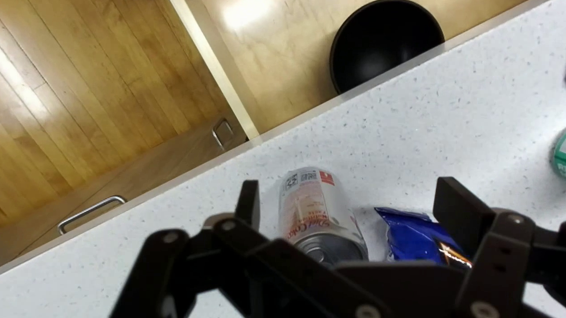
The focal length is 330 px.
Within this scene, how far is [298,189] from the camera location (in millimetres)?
243

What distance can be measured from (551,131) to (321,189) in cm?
21.2

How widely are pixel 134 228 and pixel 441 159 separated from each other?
28.0 cm

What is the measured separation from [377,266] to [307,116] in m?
0.20

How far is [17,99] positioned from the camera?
114.3cm

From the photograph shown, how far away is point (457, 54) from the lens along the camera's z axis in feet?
0.85

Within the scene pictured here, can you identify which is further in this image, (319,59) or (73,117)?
(73,117)

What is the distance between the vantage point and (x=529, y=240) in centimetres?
10.5

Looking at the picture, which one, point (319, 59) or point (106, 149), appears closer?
point (319, 59)

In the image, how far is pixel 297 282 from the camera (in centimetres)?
8.3

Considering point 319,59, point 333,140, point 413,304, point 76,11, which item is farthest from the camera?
point 76,11

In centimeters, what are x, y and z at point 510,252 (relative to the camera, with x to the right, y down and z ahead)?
(6.5, 2.7, 9.3)

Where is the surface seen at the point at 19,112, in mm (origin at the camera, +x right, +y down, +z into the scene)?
(-919, -162, 1158)

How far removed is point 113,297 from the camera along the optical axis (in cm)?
32.3

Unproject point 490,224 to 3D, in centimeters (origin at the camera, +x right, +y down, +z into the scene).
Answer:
(7.8, 2.5, 12.3)

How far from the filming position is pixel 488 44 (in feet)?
0.84

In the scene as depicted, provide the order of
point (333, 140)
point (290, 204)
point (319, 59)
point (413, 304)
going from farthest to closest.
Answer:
point (319, 59) → point (333, 140) → point (290, 204) → point (413, 304)

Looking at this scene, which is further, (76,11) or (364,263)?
(76,11)

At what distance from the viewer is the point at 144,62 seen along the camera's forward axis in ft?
3.58

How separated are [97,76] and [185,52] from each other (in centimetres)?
31.2

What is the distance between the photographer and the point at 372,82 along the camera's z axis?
11.13 inches

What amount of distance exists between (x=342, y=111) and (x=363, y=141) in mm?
33

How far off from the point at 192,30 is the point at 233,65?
79 millimetres
